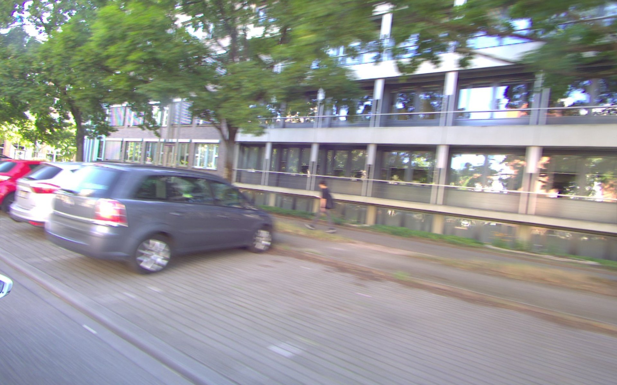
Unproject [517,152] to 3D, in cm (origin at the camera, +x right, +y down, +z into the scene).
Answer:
(987, -224, 1508)

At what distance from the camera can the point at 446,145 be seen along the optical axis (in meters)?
15.7

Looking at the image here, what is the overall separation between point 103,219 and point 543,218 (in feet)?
51.2

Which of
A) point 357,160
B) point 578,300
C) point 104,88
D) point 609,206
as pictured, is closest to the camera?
point 578,300

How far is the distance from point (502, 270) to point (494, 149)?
10494 mm

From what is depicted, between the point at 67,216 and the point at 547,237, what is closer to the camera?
the point at 67,216

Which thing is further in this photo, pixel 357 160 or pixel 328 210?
pixel 357 160

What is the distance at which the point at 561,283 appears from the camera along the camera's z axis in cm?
638

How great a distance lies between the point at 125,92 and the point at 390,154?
44.1 feet

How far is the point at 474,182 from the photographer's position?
16.1m

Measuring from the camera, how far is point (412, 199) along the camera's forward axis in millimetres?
17609

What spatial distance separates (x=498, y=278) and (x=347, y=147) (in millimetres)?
14144

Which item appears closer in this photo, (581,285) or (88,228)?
(88,228)

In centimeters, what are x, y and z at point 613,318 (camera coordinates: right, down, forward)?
(455, 169, 475)

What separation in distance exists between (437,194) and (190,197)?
14.2 metres

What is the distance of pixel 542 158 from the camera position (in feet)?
48.1

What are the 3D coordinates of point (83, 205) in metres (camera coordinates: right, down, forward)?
(-3.07, 0.05, 4.30)

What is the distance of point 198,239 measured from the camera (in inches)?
212

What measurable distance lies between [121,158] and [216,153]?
14438mm

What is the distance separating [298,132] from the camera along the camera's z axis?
2036 centimetres

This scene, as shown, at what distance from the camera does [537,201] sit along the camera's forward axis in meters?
14.6

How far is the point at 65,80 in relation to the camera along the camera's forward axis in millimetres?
10386

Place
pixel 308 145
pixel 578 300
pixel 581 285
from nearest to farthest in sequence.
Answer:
1. pixel 578 300
2. pixel 581 285
3. pixel 308 145
